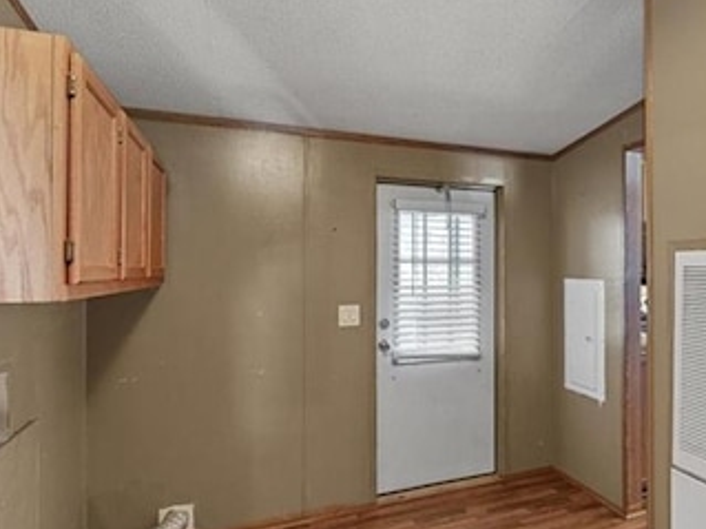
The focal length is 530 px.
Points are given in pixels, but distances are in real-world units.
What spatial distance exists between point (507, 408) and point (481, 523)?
783mm

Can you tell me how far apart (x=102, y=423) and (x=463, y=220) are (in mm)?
2244

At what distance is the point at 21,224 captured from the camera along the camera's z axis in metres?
1.34

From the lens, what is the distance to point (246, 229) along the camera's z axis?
3075mm

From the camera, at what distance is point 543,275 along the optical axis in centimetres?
342

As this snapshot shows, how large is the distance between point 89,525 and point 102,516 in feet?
0.21

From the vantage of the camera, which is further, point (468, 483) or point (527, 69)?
point (468, 483)

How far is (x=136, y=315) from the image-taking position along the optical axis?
2.98 m

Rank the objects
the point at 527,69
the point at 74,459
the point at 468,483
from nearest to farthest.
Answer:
the point at 527,69, the point at 74,459, the point at 468,483

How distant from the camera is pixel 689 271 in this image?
1.39m

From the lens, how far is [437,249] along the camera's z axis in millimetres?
3345

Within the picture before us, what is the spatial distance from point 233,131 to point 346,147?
599 millimetres

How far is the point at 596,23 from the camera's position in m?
1.86

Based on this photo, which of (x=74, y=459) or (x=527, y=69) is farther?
(x=74, y=459)

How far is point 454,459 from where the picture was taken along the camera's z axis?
3316 millimetres

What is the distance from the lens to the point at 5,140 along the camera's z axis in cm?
134

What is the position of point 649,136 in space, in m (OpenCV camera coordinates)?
(1.02, -0.44, 1.62)

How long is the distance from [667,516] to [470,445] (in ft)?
6.18

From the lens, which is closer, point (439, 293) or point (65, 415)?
point (65, 415)

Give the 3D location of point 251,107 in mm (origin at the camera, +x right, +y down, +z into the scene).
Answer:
(-451, -783, 2854)

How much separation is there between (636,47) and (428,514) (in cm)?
268

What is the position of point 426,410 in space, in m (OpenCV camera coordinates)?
(0.50, 0.93, 3.30)

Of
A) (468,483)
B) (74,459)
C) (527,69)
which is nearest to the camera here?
(527,69)
